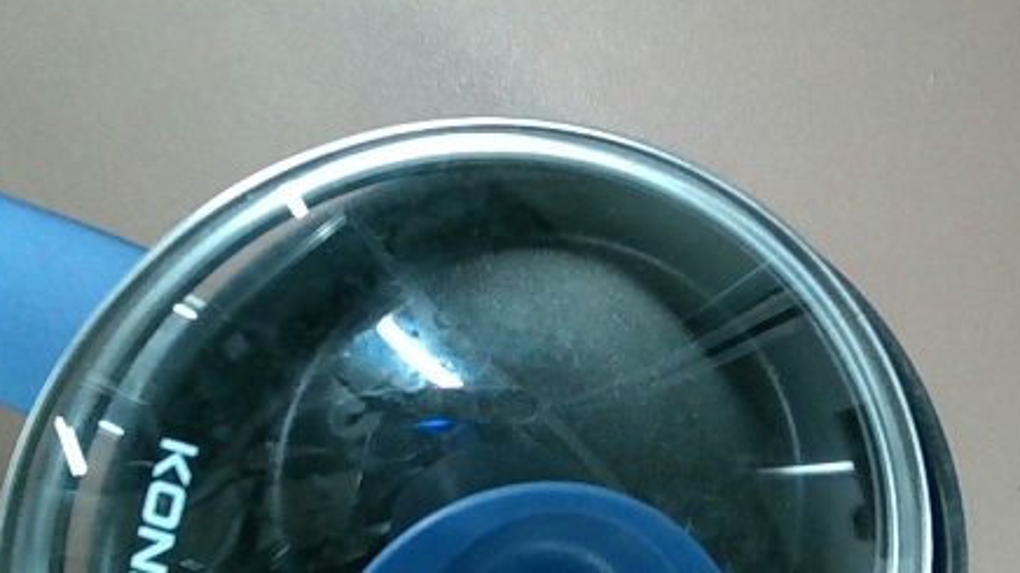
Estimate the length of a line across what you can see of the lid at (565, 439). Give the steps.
True size ~ 16.2 cm
Opposite edges: (17, 454), (913, 430)
Apparent size = sqrt((913 - 17)**2 + (454 - 430)**2) = 896 px
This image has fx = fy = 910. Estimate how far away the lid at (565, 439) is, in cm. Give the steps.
Depth = focal length * true size / apparent size = 910 * 16.2 / 896 = 16.5 cm
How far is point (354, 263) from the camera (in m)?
0.171
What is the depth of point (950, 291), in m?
0.267
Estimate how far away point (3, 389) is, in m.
0.169
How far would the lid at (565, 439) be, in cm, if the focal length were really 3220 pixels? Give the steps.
Depth = focal length * true size / apparent size = 3220 * 16.2 / 896 = 58.2 cm
